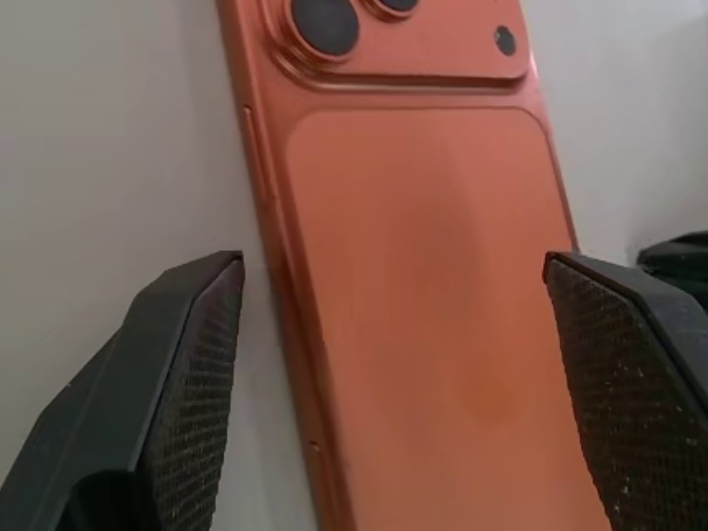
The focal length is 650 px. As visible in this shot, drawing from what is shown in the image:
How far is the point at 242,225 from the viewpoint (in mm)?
111

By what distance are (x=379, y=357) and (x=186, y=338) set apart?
4.4 centimetres

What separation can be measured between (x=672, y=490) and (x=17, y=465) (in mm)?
64

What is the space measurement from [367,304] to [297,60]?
4.4cm

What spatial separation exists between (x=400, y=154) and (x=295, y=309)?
0.037m

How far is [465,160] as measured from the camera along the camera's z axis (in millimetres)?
133

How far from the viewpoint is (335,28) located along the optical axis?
0.379ft

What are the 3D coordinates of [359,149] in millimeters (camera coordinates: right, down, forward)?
(1, -21, 116)

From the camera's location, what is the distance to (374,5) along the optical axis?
0.400ft

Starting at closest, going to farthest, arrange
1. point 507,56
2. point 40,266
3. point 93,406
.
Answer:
point 93,406, point 40,266, point 507,56

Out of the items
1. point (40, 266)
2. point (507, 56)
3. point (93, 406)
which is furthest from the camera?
point (507, 56)

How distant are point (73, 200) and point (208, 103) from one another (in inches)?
1.15

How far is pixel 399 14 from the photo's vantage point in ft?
0.409

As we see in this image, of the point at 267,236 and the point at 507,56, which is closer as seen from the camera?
the point at 267,236

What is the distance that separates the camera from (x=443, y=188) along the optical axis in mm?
127

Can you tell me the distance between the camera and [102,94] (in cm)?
10.0

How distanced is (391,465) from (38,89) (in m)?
0.081

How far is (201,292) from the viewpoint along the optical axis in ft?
0.275

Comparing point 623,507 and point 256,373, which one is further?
point 256,373

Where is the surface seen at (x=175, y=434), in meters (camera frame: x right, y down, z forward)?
(-0.018, 0.017, 0.067)

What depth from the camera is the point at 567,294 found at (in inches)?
3.85

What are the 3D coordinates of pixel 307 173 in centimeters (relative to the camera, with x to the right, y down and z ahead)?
(-0.8, -1.6, 10.9)

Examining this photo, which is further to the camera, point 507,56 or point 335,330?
point 507,56
